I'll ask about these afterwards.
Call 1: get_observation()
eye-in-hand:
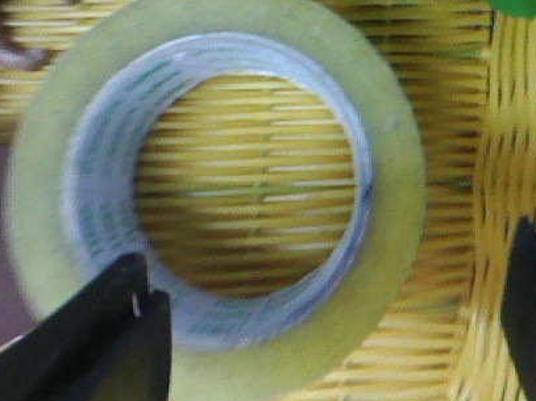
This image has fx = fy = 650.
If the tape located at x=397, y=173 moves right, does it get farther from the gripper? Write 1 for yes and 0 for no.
1
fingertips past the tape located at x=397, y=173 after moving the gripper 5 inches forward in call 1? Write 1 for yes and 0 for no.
1
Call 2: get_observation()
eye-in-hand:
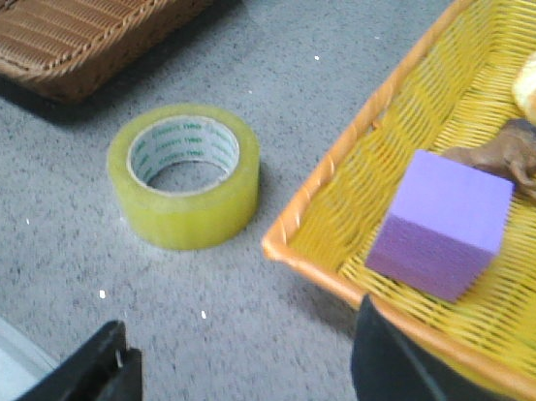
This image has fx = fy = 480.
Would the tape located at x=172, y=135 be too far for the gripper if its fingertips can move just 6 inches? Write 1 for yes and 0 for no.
1
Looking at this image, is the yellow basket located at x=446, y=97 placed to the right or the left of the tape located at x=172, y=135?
Right
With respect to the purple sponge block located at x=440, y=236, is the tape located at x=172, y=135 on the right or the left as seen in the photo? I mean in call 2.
Left
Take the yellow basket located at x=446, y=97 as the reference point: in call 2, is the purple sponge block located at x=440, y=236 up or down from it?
Down
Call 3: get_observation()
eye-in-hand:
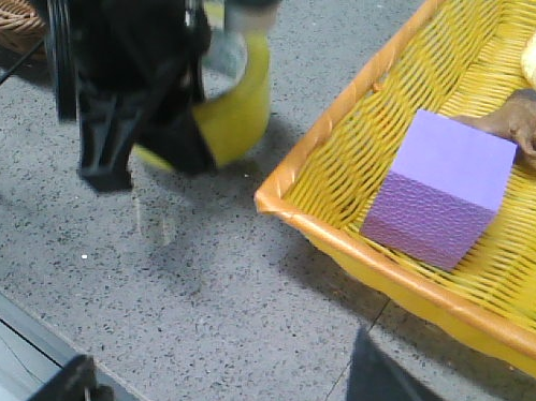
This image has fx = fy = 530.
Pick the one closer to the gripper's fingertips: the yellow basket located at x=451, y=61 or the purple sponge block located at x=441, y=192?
The purple sponge block
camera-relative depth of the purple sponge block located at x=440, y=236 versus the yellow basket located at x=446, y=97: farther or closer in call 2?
Closer
